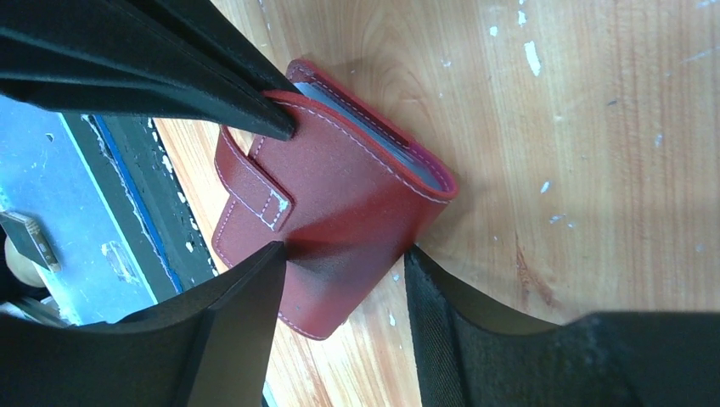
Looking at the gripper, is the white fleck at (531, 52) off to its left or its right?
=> Right
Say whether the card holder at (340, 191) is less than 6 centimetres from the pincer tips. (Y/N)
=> Y
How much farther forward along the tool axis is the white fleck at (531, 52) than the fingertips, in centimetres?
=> 1.4 centimetres
